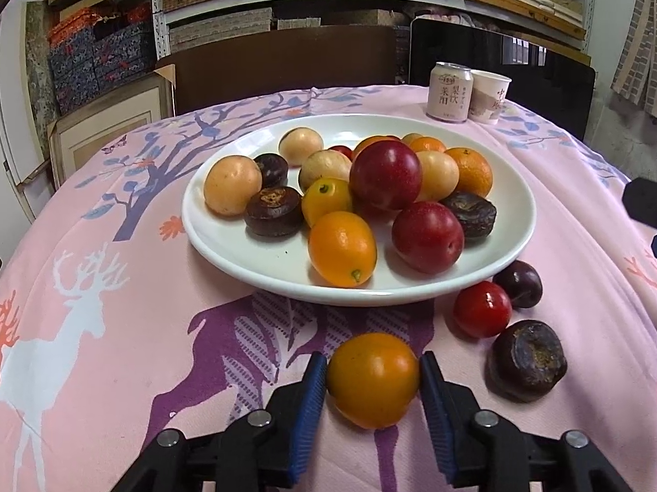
**Question:** Measuring distance in pixels from the image's bottom edge, which of the red fruit seen at (427,234) or the orange fruit seen at (374,372) is farther?
A. the orange fruit
B. the red fruit
**Answer:** B. the red fruit

**Question:** Which of the orange fruit seen at (374,372) or the red fruit seen at (427,234) has the larger y coordinate if y increases downward in the image?
A. the red fruit
B. the orange fruit
**Answer:** B. the orange fruit

**Question:** If I put my fingers on the right side of the orange fruit seen at (374,372), from the camera's view, are they between the orange fruit seen at (374,372) and the small red tomato seen at (482,309)?
A. yes
B. no
**Answer:** A. yes

